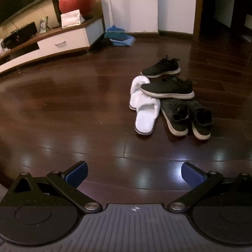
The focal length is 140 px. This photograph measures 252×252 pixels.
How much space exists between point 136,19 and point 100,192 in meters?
1.509

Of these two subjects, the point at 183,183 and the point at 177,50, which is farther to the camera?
the point at 177,50

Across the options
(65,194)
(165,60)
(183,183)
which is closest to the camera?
(65,194)

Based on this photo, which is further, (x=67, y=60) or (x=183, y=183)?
(x=67, y=60)

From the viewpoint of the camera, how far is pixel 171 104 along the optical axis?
615mm

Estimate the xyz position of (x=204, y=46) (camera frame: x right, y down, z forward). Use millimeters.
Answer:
(788, -829, 1155)

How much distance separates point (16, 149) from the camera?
621 mm

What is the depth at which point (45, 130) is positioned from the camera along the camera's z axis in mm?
674

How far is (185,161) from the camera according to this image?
504 millimetres

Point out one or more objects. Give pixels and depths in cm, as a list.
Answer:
- low white TV cabinet (58, 44): 106.1 cm
- black sneaker (168, 88): 61.4 cm

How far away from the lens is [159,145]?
55.9 cm

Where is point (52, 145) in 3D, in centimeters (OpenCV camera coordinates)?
(-35.0, 8.9, 61.3)

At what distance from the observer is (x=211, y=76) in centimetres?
81.1

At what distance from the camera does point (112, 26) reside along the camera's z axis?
3.675ft

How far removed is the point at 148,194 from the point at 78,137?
0.387 metres

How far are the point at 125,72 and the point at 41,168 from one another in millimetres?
748

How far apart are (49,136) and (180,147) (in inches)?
23.94

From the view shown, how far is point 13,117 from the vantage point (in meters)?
0.782
